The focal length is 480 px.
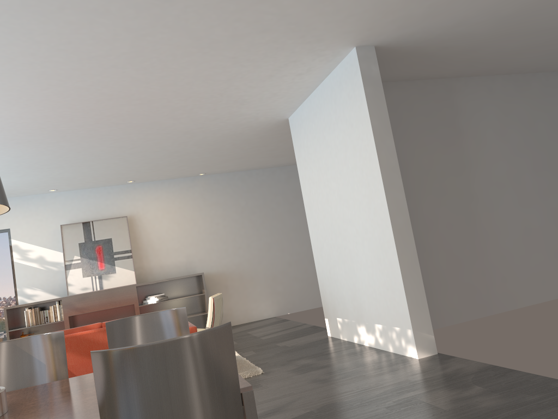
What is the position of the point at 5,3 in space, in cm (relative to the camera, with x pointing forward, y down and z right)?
(324, -135, -183)

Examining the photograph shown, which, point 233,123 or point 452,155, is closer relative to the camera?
point 452,155

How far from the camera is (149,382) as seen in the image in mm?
1514

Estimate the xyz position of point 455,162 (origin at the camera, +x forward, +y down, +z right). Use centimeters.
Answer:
(632, -56, 231)

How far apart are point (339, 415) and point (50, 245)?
740 cm

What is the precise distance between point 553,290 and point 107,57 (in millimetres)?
6136

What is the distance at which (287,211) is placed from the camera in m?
10.5

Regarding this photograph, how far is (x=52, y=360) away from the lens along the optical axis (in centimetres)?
278

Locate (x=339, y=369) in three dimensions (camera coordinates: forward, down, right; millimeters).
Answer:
(4743, 1606, 596)

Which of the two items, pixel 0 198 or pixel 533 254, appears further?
pixel 533 254

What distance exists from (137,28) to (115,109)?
1.86 m

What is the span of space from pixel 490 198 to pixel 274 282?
5081mm

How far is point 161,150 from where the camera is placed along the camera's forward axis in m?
7.60

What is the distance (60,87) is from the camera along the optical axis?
4.68 m

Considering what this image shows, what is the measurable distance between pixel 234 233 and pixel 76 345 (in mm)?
5674

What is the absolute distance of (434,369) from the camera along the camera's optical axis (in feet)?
13.7

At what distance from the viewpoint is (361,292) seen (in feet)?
18.2

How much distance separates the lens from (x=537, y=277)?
6408mm

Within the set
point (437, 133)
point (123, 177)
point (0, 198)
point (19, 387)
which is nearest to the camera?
point (0, 198)

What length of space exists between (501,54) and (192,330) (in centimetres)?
488

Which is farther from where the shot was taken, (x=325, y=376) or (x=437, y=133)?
(x=437, y=133)

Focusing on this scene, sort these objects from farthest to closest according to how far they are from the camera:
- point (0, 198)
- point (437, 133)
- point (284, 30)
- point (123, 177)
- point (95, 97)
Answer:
point (123, 177) → point (437, 133) → point (95, 97) → point (284, 30) → point (0, 198)

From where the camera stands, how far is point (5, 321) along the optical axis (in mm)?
8070
